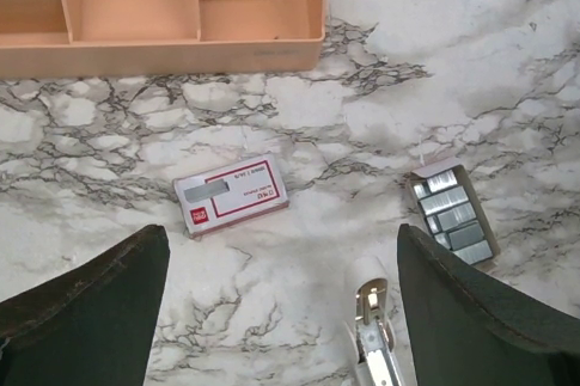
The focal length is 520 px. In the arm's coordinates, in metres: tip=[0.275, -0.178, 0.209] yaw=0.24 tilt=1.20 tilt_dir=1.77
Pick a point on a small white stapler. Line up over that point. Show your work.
Small white stapler: pixel (377, 357)
Going straight down, the gripper lands at: (254, 297)
Error right in the picture ≈ 0.073 m
Error up in the picture ≈ -0.037 m
Picture right, in the arm's axes = (cos(yaw), sin(yaw)) = (cos(0.24), sin(0.24)) = (0.971, 0.238)
Picture up, in the arm's axes = (-sin(yaw), cos(yaw)) = (-0.238, 0.971)
Move = error right × picture right + error up × picture up = 0.073 × (0.971, 0.238) + (-0.037) × (-0.238, 0.971) = (0.080, -0.019) m
Target = tip + move = (0.275, -0.178) + (0.080, -0.019) = (0.355, -0.197) m
Distance to move = √(0.080² + (-0.019)²) = 0.082 m
Lined up already (within 0.02 m)? 0.082 ≥ 0.02, so no
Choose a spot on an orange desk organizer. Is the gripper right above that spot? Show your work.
Orange desk organizer: pixel (81, 57)
Going straight down, the gripper lands at: (254, 297)
Error right in the picture ≈ -0.118 m
Error up in the picture ≈ 0.147 m
Picture right, in the arm's axes = (cos(yaw), sin(yaw)) = (cos(0.24), sin(0.24)) = (0.971, 0.238)
Picture up, in the arm's axes = (-sin(yaw), cos(yaw)) = (-0.238, 0.971)
Move = error right × picture right + error up × picture up = -0.118 × (0.971, 0.238) + 0.147 × (-0.238, 0.971) = (-0.150, 0.115) m
Target = tip + move = (0.275, -0.178) + (-0.150, 0.115) = (0.125, -0.063) m
Distance to move = √((-0.150)² + 0.115²) = 0.189 m
Lined up (within 0.02 m)? 0.189 ≥ 0.02, so no
